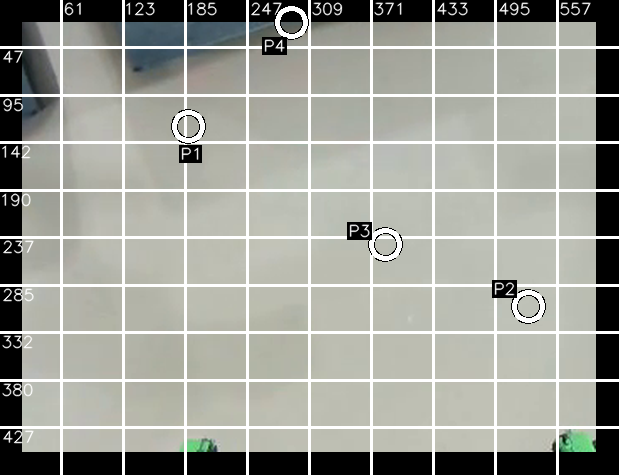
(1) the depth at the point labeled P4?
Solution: 12.4 in.
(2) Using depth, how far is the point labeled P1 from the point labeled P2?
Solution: 8.9 in.
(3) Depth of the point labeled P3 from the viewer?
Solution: 13.3 in.
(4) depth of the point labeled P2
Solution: 14.0 in.
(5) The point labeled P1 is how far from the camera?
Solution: 12.3 in.
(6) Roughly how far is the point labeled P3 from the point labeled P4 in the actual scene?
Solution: 5.2 in.
